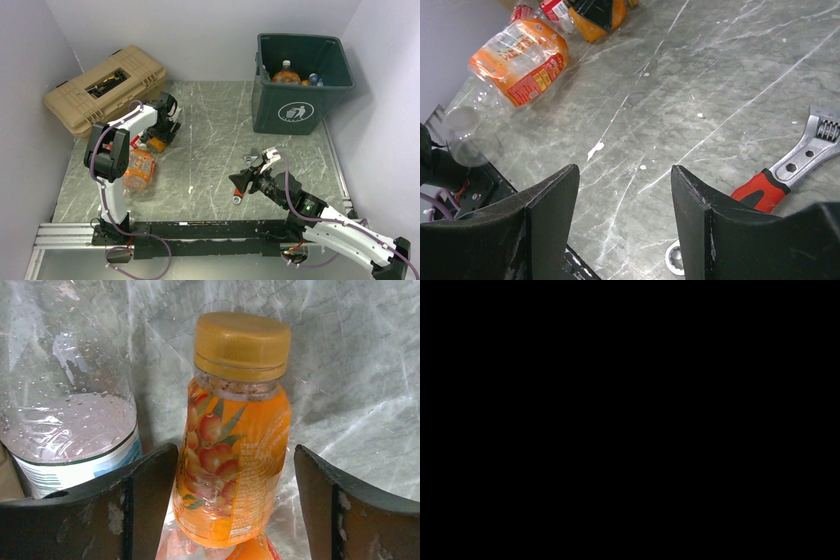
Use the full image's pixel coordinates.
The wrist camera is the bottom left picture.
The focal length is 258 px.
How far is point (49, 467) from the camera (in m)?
0.123
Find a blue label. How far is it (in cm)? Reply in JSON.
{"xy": [120, 458], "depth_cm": 14.1}
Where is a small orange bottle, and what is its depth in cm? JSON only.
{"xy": [235, 435], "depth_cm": 10.4}
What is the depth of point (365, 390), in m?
0.141
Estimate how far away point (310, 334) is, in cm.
12.7
